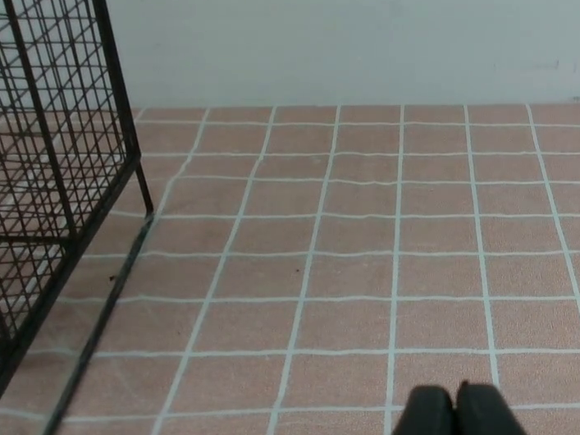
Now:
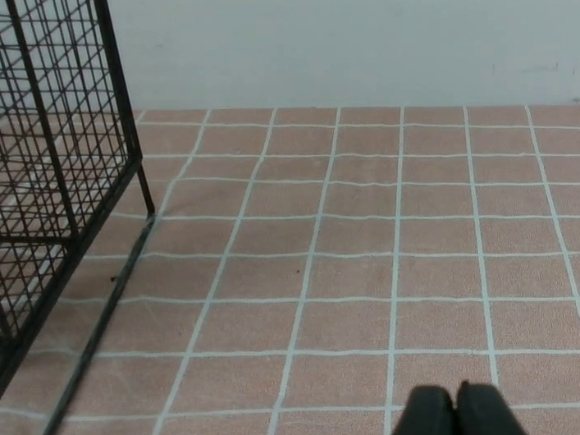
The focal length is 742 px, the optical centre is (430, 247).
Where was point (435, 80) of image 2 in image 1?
[435, 77]
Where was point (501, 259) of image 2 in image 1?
[502, 258]
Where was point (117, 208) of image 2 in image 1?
[116, 207]
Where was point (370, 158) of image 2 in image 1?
[370, 157]
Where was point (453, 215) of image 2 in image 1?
[453, 214]
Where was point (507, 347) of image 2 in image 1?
[508, 346]
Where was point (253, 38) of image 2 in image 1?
[253, 36]
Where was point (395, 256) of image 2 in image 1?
[396, 255]
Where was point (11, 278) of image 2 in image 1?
[10, 278]
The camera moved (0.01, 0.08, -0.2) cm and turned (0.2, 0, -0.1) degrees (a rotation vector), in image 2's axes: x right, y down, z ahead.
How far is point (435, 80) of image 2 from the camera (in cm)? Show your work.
In image 1: (435, 77)
Lens distortion: small
Without the rotation = (435, 77) rotated by (-0.2, 0, 0.1) degrees = (435, 80)
Disparity in x = 435 - 435 = 0 px, too small to triangulate
Estimated depth ≈ 58.1 cm
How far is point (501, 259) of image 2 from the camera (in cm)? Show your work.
In image 1: (502, 258)
Lens distortion: small
Without the rotation = (502, 258) rotated by (-0.2, 0, 0.1) degrees = (502, 261)
Disparity in y = 261 - 259 = 2 px, too small to triangulate
Estimated depth ≈ 42.5 cm
